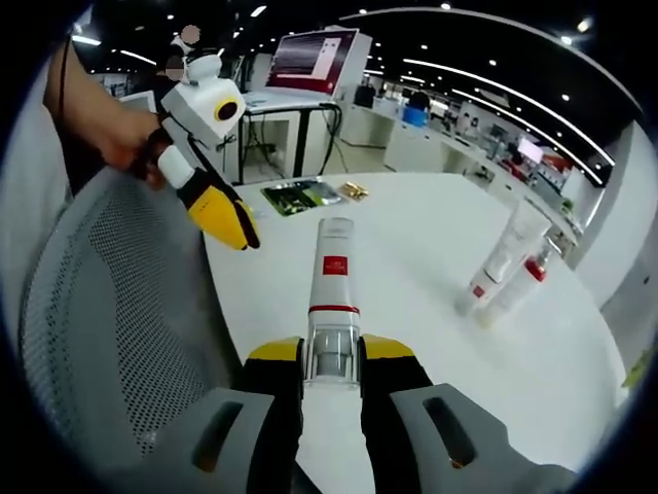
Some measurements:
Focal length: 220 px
Range to the white table near (411, 237)? (Unit: mm) Roughly is fine. Answer in a sentence.
In camera coordinates, the white table near (411, 237) has a depth of 412 mm.
Give me the range from the camera to the surface at (428, 212). (Unit: mm) Roughly is fine. Answer in a sentence.
The camera sees the surface at (428, 212) at a depth of 516 mm.
For this image, determine the depth of the surface at (332, 201). (Unit: mm) Roughly is fine. Answer in a sentence.
The camera sees the surface at (332, 201) at a depth of 446 mm.
For the surface at (245, 257) and the surface at (219, 341), whose distance to the camera is larger? Answer in a sentence.
As for the surface at (245, 257) and the surface at (219, 341), the farther away is the surface at (245, 257).
How far from the white table near (411, 237) is the surface at (219, 341)? (Unit: mm) Roughly is fine. Answer in a sentence.
The actual distance between the surface at (219, 341) and the white table near (411, 237) is close to 374 mm.
Which of the surface at (255, 149) and the surface at (350, 195) is at the greater distance from the camera? Answer in a sentence.
In terms of distance to the camera, between the surface at (255, 149) and the surface at (350, 195) the larger belongs to the surface at (255, 149).
Compute the depth of the surface at (389, 303) in camera coordinates. (Unit: mm) Roughly is fine. Answer in a sentence.
The estimated depth of the surface at (389, 303) from the camera is 281 mm.
